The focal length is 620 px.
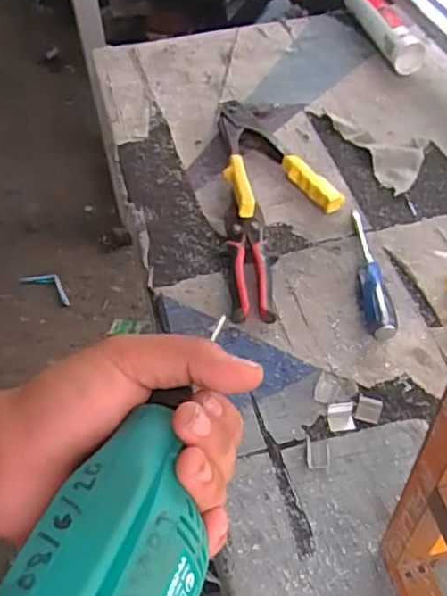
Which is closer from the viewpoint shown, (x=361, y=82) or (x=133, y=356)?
(x=133, y=356)

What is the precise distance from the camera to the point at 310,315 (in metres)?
0.67

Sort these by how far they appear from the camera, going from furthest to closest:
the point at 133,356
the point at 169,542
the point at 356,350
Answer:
the point at 356,350 → the point at 133,356 → the point at 169,542

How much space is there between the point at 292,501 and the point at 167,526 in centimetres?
32.9

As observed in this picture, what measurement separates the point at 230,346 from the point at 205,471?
1.315 ft

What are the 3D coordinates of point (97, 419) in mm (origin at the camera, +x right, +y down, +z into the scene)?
(-52, 50, 255)

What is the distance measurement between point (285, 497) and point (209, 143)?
524 mm

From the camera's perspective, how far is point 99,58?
107.1cm

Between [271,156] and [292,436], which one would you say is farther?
[271,156]

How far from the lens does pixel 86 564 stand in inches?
7.82

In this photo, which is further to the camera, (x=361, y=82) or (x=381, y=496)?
(x=361, y=82)

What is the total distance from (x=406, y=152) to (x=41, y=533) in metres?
0.74

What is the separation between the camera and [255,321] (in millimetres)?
664

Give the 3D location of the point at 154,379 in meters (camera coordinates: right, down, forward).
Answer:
(-0.030, 0.035, 0.268)

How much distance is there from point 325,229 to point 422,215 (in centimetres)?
12.3

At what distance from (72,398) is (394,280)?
1.686 feet

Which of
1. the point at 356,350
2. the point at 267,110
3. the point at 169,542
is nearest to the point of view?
the point at 169,542

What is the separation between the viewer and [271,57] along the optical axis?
1048 mm

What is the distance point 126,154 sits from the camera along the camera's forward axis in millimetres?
881

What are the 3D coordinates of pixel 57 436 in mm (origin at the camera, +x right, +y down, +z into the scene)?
(-68, 57, 253)

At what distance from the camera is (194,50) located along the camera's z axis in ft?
3.46

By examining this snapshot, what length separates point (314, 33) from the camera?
1.08 metres

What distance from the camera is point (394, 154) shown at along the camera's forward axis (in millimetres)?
840
